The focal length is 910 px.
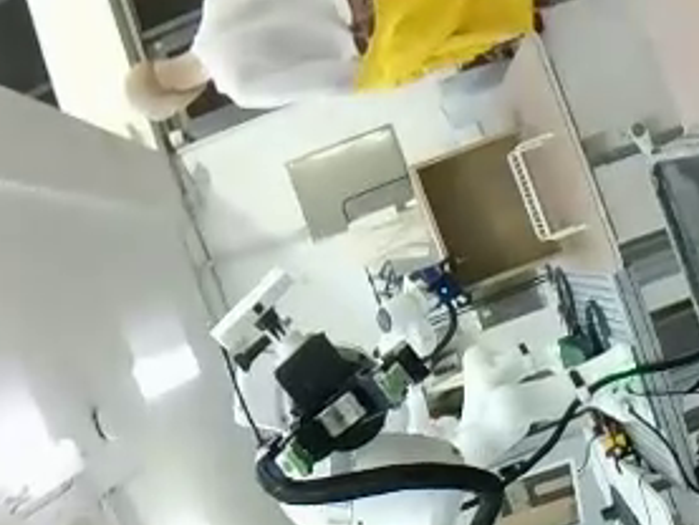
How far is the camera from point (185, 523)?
380.0 centimetres

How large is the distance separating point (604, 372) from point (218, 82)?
1.24 meters

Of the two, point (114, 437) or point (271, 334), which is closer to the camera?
point (271, 334)

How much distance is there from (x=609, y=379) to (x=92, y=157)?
129.12 inches

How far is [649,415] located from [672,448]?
0.13m

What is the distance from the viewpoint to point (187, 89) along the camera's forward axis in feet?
7.83

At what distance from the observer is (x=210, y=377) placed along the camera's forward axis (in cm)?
502.1

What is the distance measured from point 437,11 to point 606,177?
63.9cm

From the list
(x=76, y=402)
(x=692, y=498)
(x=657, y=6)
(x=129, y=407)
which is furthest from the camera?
(x=129, y=407)

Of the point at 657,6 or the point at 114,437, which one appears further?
the point at 114,437

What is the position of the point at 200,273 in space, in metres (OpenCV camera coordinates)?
(-0.936, 0.060, 5.686)

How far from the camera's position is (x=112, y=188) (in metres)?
4.77

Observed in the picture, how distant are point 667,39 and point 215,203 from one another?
17.219 feet

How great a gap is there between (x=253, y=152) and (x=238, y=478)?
2.24 m

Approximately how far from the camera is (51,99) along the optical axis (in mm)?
5484

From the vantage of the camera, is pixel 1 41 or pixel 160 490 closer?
pixel 160 490

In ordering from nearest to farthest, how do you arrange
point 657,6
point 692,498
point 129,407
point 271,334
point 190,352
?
point 271,334, point 657,6, point 692,498, point 129,407, point 190,352

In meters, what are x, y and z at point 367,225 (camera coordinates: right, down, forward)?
(0.110, -0.237, 5.851)

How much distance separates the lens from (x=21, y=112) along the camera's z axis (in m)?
3.95

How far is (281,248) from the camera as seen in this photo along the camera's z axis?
5863 millimetres

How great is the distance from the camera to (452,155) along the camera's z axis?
2523mm

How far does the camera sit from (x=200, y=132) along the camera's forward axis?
236.84 inches

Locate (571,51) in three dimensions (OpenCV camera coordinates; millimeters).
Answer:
(544, -539, 2209)
